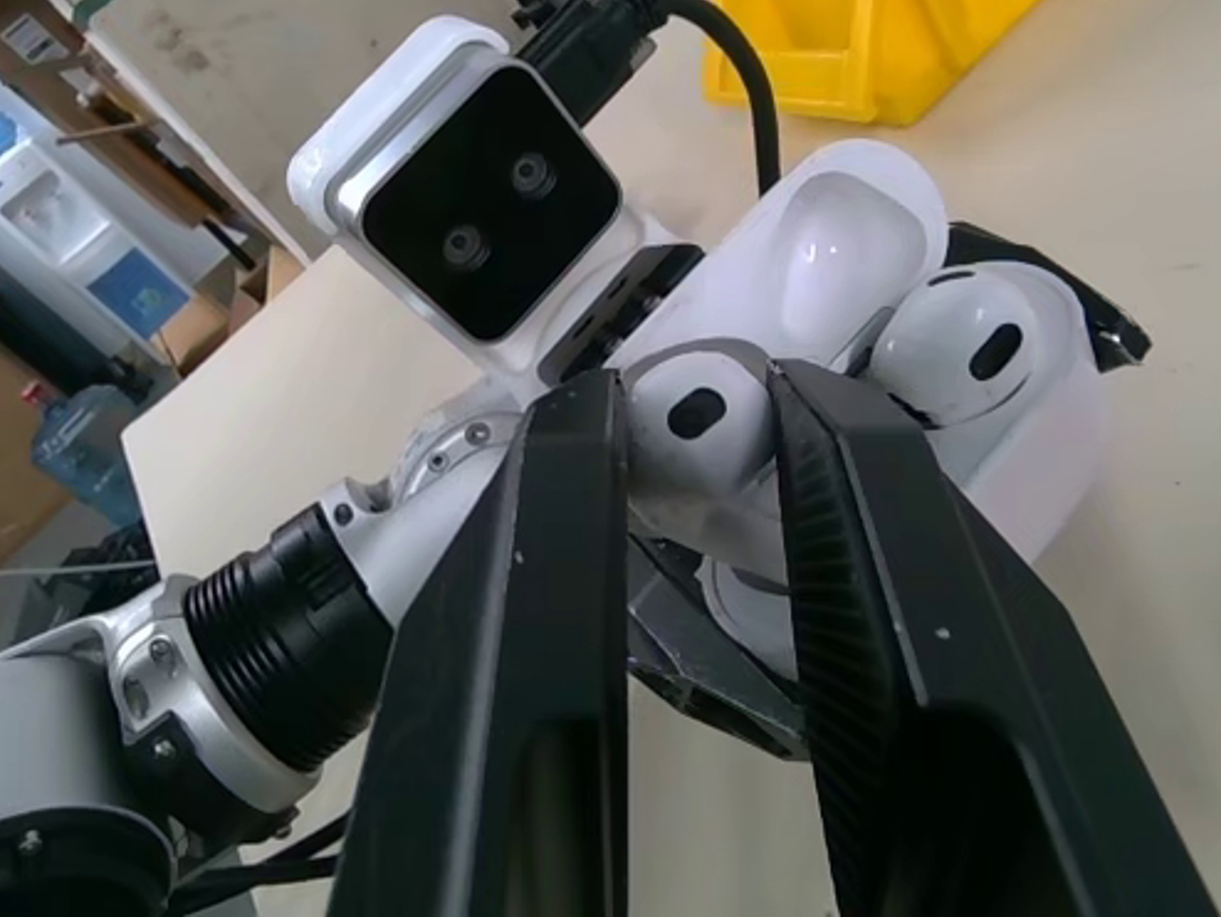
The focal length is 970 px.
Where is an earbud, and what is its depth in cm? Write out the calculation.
Position in the image: (955, 349)
Opposite edges: (900, 302), (1020, 386)
Size in the image = √((1020 − 900)² + (386 − 302)²) = 146 px
True size ≈ 1.8 cm
Distance = focal length × true size / size in the image = 970 × 1.8 / 146 = 12.0 cm
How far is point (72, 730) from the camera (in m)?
0.20
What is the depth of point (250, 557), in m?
0.23
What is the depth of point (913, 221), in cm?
12.8
